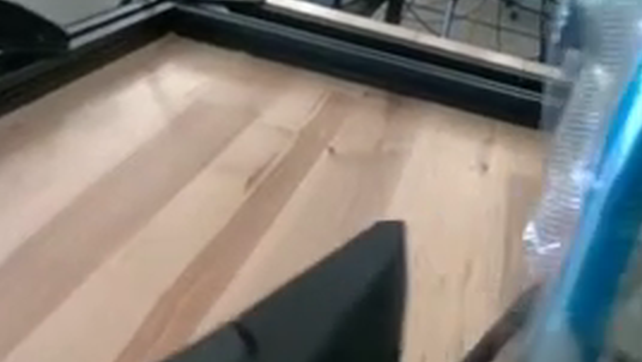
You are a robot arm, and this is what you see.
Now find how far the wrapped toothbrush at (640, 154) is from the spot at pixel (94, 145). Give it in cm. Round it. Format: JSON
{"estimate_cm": 32}
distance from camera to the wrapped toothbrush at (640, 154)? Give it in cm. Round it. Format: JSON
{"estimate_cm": 9}
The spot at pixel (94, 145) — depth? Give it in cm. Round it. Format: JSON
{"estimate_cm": 38}
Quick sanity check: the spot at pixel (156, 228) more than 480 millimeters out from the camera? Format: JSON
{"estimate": false}
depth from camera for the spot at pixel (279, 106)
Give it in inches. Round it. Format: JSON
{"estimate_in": 18}
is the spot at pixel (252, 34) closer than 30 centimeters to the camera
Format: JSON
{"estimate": false}
